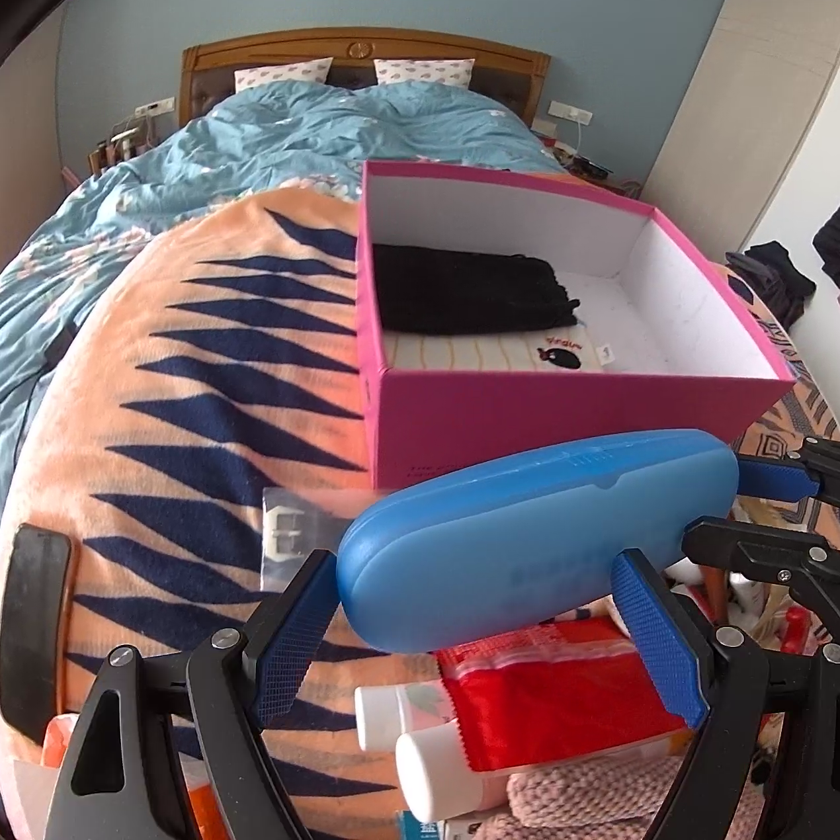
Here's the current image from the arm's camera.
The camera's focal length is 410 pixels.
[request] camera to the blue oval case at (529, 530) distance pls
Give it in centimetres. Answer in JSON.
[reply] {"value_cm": 10.4}
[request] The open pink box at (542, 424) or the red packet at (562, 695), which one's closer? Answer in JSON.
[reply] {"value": "red packet"}
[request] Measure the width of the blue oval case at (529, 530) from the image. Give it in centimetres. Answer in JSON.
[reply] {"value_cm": 5.0}
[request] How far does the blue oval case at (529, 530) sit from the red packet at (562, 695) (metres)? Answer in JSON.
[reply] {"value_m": 0.089}
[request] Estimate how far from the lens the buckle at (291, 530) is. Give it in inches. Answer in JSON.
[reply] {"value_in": 8.0}
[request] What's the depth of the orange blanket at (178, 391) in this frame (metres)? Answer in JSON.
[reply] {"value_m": 0.230}
